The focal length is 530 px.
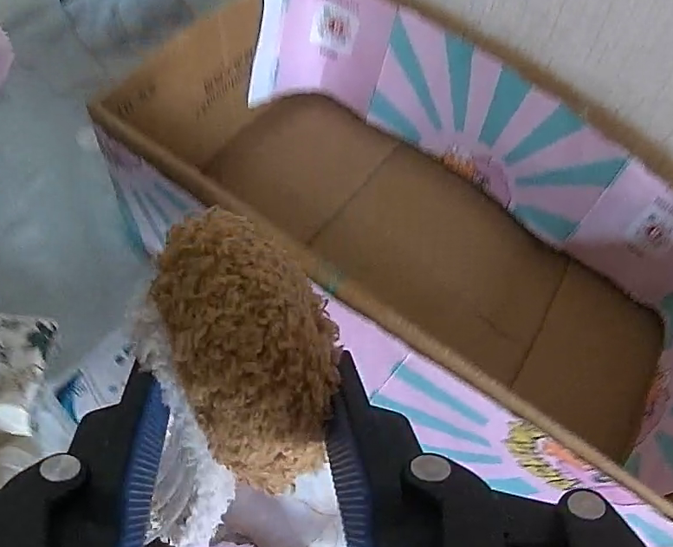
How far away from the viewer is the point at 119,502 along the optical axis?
0.230ft

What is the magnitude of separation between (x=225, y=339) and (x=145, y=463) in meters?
0.031

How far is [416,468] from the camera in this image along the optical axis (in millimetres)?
81

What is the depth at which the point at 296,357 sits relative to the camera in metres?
0.109

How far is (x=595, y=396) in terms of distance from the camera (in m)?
0.303

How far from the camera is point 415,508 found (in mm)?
76

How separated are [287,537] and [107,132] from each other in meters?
0.228

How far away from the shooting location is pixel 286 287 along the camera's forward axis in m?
0.114

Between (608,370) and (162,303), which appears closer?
(162,303)

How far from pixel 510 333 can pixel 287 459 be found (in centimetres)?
23.8

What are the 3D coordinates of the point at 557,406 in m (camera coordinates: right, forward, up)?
(0.137, 0.299, -0.082)

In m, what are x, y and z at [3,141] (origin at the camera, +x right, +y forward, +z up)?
(-0.262, 0.354, 0.102)

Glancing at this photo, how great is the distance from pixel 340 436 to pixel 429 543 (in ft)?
0.111

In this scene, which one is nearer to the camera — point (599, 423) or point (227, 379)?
point (227, 379)

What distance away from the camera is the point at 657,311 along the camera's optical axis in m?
0.327

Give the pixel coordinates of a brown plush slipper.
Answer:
(245, 342)

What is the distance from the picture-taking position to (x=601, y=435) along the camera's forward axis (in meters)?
0.291

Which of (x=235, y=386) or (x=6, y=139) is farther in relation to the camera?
(x=6, y=139)
